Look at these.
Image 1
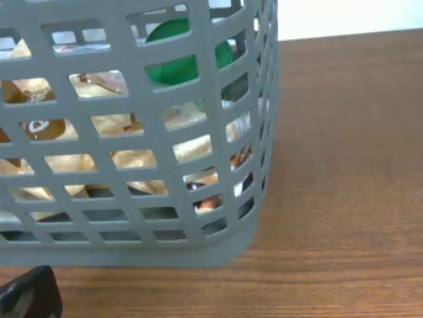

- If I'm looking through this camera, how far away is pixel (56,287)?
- about 9.5 cm
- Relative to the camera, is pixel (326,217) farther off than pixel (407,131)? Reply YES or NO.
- NO
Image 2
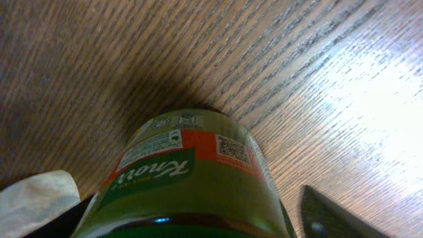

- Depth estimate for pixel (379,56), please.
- about 9.0 cm
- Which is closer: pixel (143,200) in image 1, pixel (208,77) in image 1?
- pixel (208,77) in image 1
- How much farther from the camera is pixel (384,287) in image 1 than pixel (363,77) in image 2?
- 15.9 cm
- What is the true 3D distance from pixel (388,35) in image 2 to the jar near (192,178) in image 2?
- about 9.6 cm
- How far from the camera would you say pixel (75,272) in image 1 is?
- about 32.3 cm
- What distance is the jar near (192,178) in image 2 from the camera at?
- about 5.5 cm
